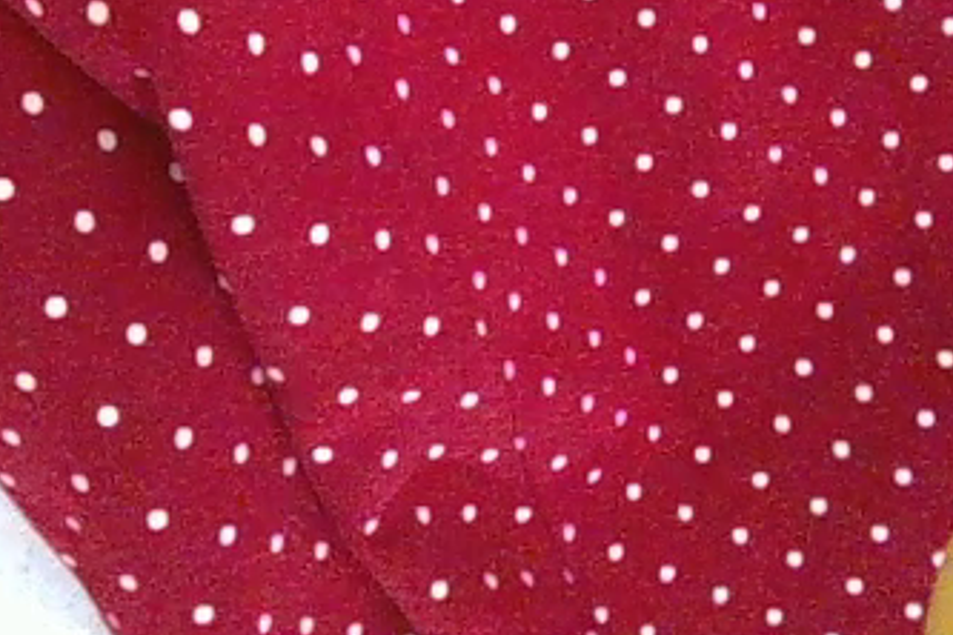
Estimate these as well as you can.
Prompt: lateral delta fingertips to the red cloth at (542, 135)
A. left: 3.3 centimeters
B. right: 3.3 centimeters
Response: B. right: 3.3 centimeters

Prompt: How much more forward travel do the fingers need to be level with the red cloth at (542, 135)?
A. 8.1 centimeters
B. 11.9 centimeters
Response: B. 11.9 centimeters

